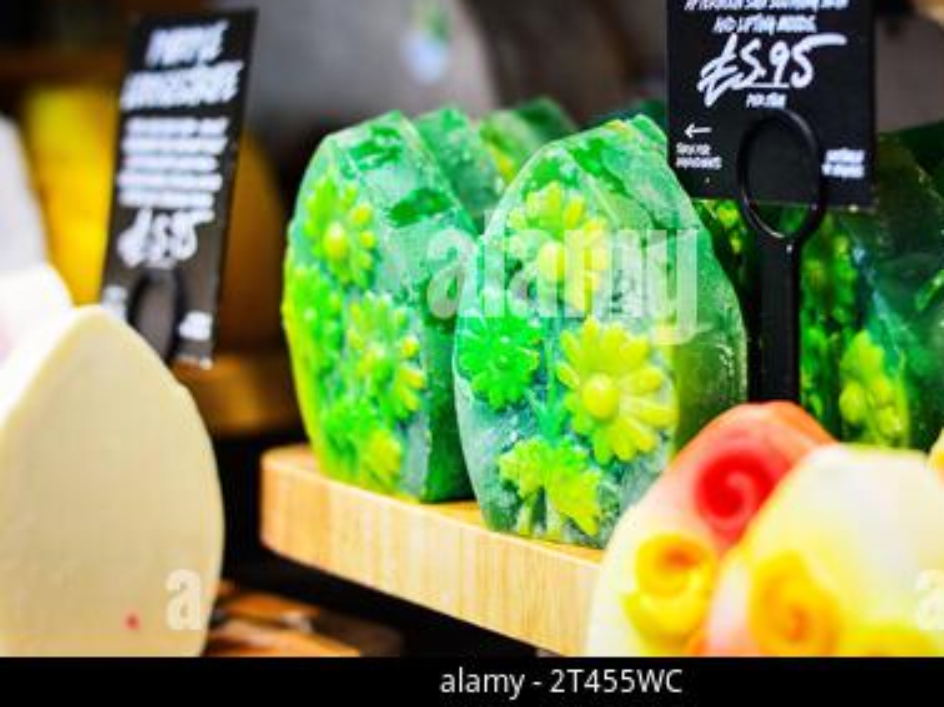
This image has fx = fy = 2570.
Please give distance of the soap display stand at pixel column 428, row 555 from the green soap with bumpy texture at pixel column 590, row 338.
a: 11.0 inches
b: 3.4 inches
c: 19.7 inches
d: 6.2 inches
b: 3.4 inches
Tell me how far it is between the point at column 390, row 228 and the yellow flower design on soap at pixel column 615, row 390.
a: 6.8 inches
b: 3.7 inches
b: 3.7 inches
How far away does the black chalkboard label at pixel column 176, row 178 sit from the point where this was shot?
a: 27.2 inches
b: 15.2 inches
a: 27.2 inches
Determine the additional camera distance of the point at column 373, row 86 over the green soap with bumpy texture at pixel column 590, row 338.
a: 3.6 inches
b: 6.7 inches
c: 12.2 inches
c: 12.2 inches
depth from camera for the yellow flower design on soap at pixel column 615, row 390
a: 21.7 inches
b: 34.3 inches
a: 21.7 inches
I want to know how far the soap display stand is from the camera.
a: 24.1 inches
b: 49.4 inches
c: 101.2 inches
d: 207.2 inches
a: 24.1 inches
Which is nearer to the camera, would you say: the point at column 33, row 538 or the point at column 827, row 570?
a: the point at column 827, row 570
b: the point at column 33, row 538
a: the point at column 827, row 570
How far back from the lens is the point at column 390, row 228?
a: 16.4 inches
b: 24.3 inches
b: 24.3 inches
